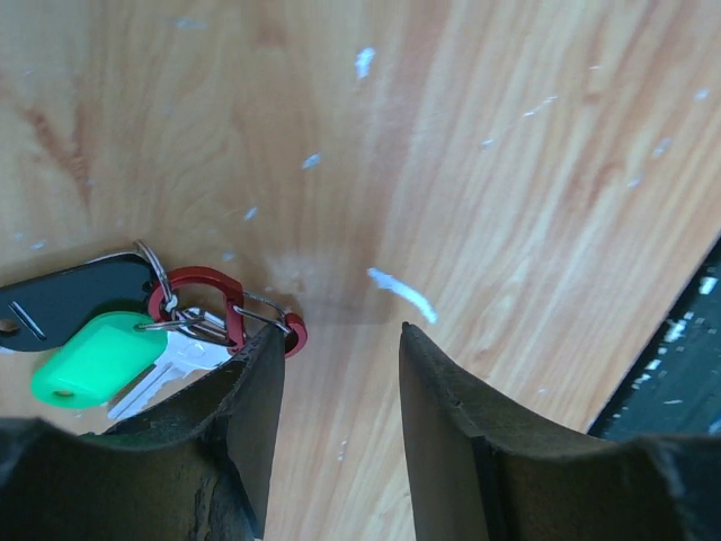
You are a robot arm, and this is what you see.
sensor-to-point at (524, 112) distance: 12.8 cm
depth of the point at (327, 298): 14.9 cm
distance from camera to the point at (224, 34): 10.2 cm
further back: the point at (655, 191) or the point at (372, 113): the point at (655, 191)
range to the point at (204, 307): 13.9 cm
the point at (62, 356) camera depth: 13.4 cm
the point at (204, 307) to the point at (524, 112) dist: 10.2 cm
